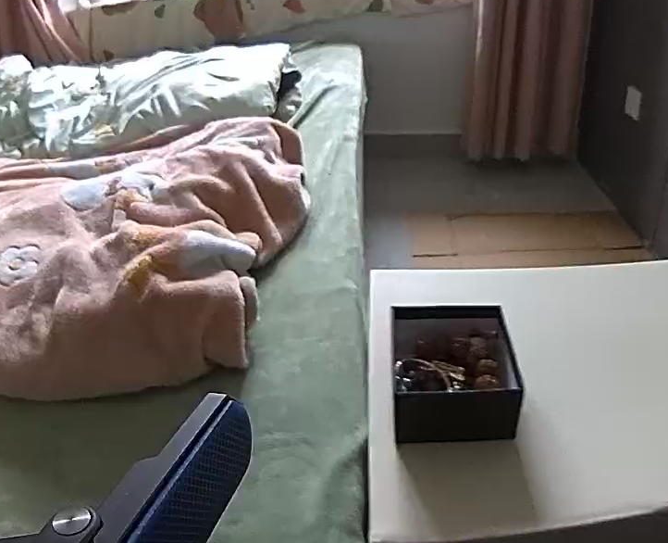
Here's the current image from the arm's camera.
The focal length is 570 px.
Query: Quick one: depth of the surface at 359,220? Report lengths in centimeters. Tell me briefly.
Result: The depth is 84.7 cm.
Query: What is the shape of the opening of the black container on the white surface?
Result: Roughly square
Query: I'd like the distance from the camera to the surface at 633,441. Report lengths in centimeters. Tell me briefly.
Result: Roughly 42.5 cm.
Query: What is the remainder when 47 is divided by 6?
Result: 5
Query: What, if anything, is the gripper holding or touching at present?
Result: Nothing
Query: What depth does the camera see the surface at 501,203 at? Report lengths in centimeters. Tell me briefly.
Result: Maybe 177.6 cm.
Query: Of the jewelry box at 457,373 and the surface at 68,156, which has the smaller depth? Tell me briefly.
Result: The jewelry box at 457,373, by the look of it.
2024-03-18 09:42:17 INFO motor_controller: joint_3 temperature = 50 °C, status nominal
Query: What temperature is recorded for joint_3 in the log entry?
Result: 50 °C
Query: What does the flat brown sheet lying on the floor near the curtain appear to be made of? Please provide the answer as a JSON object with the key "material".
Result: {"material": "cardboard"}
